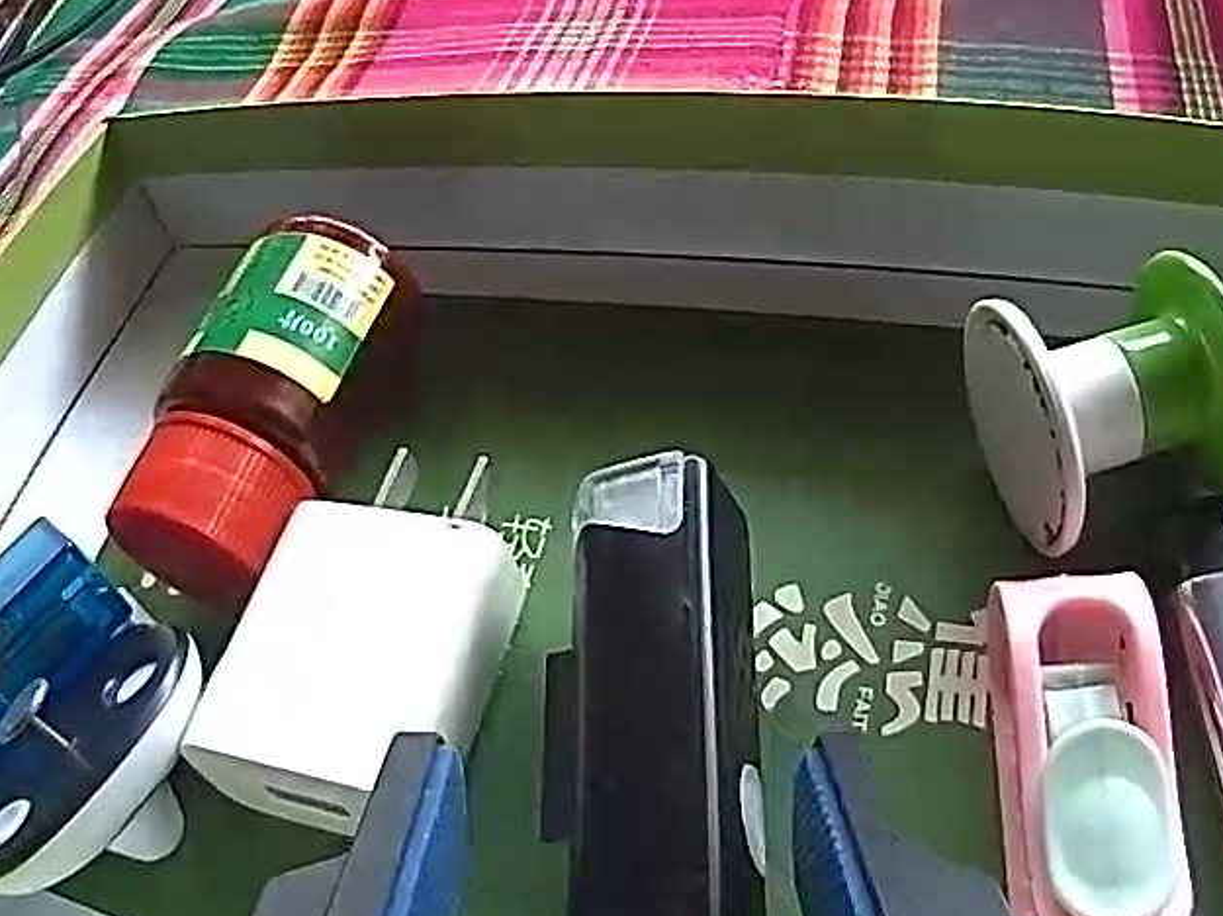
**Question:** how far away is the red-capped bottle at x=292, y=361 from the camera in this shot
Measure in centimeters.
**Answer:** I'd say 16.7 cm.

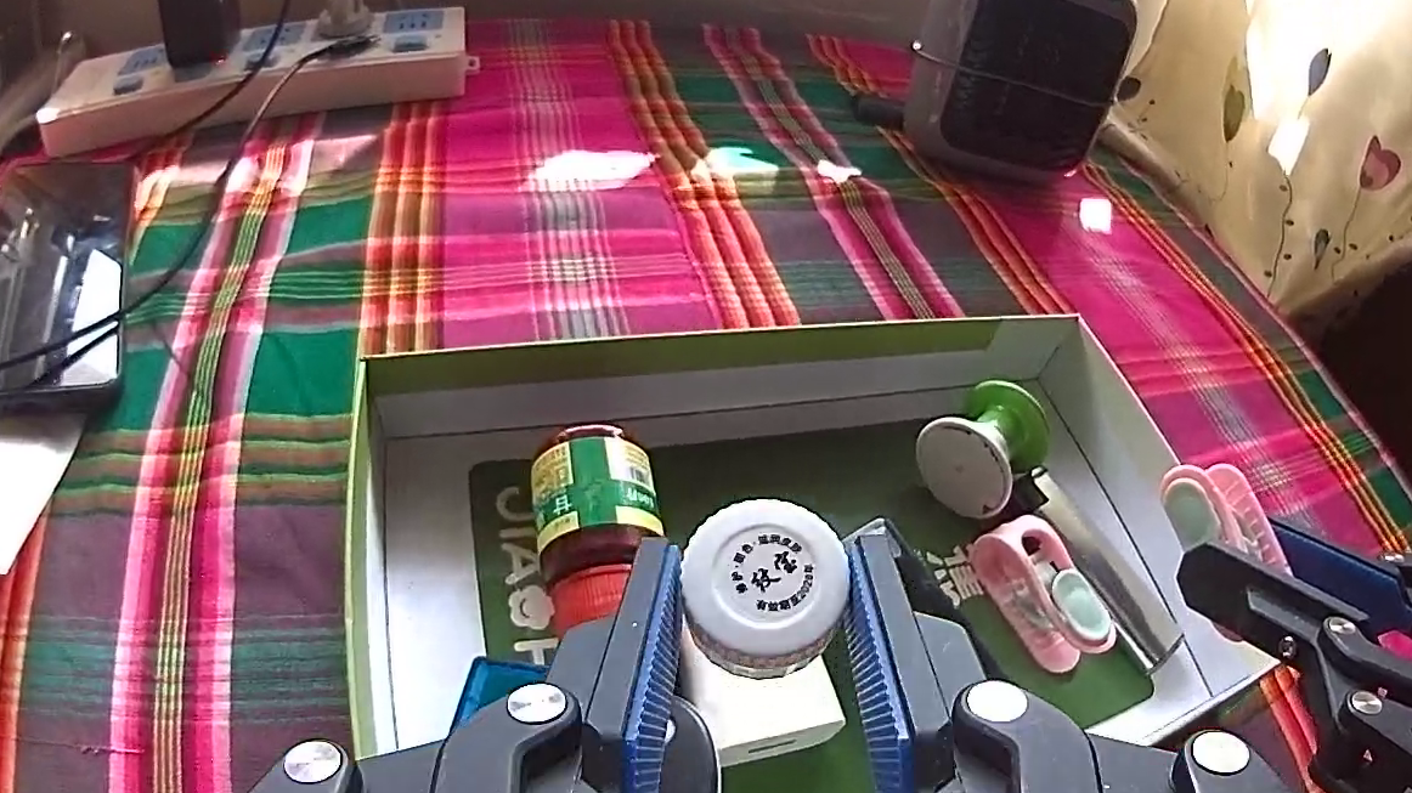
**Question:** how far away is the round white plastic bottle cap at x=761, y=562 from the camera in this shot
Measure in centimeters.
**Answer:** I'd say 11.4 cm.

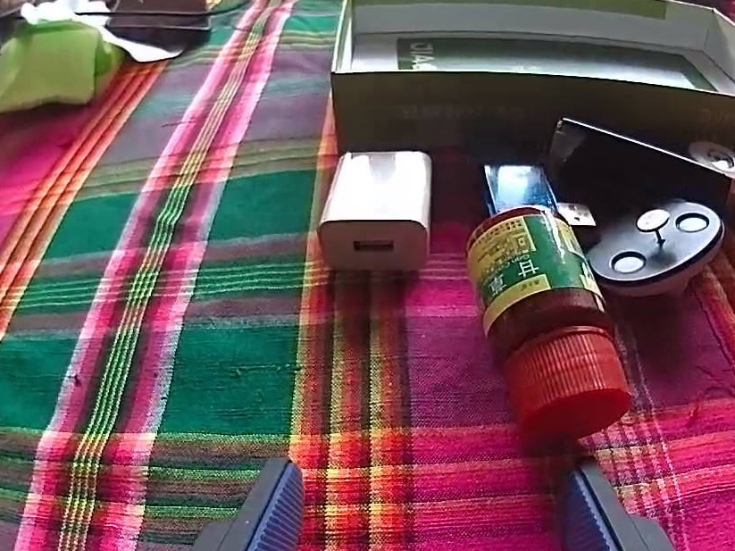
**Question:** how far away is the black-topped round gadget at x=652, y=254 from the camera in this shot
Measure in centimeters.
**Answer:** I'd say 15.5 cm.

